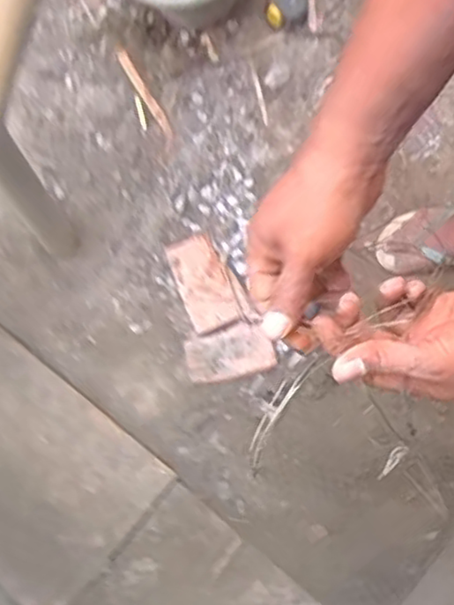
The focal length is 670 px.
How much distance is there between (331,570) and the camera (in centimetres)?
100.7

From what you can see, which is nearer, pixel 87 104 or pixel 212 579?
pixel 212 579

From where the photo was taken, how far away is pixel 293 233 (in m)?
0.432

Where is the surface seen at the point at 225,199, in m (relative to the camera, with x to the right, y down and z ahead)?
(-0.003, -0.181, 1.206)

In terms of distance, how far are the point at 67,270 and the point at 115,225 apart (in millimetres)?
121

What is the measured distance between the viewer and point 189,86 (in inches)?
49.53

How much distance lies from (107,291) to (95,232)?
4.55 inches

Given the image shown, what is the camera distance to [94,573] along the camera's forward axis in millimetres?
1005

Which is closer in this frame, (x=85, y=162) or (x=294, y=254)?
(x=294, y=254)

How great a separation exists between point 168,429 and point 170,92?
0.612 m

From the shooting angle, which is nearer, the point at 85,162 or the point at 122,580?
the point at 122,580

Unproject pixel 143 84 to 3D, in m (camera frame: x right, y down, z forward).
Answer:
(-0.152, -0.395, 1.256)

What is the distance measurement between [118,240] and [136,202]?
80 mm

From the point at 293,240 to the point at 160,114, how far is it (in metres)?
0.882

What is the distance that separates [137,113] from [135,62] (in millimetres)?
92

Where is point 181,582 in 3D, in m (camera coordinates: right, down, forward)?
(-0.070, 0.426, 0.993)

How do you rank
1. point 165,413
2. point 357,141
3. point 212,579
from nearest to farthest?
point 357,141
point 212,579
point 165,413

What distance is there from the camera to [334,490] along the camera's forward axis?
1047 mm

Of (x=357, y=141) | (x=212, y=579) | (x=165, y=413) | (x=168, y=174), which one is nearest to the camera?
(x=357, y=141)

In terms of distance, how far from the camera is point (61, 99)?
4.070ft

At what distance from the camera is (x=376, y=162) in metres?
0.435

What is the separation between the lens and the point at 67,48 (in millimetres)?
1260

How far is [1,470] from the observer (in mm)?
1055
